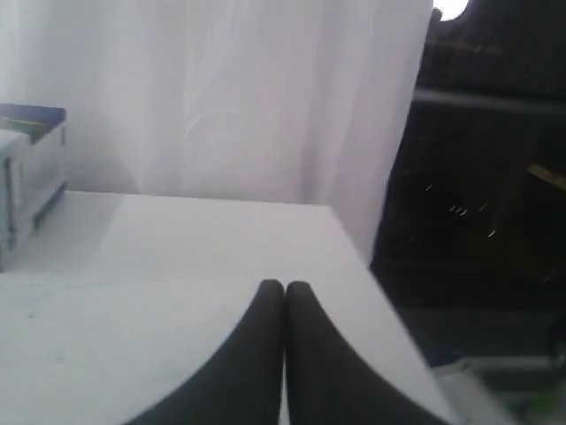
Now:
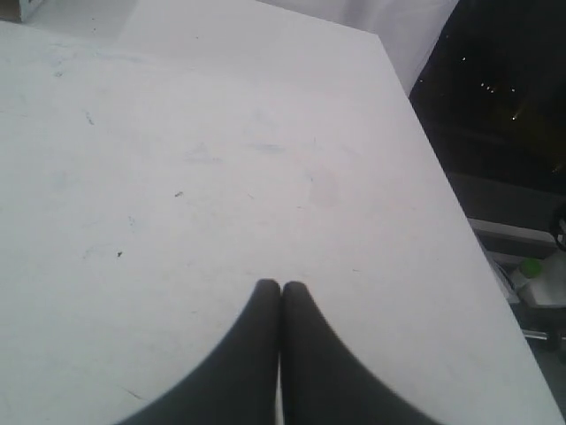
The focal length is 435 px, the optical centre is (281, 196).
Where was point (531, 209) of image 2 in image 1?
[535, 328]
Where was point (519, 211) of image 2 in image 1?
[524, 332]
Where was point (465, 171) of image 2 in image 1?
[458, 301]
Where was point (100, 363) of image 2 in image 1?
out of view
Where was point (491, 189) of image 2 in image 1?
[489, 315]
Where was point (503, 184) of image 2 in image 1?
[499, 307]
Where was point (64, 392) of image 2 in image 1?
out of view
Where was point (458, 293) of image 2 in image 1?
out of view
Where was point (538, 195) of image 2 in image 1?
[536, 311]
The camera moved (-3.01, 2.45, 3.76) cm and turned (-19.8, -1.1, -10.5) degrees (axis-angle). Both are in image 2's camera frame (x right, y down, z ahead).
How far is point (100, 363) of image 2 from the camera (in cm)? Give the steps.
Same point in image 1: out of view, so can't triangulate
Estimated depth ~ 19.1 cm
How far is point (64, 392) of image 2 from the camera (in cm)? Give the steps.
Same point in image 1: out of view, so can't triangulate
Estimated depth ~ 18.0 cm
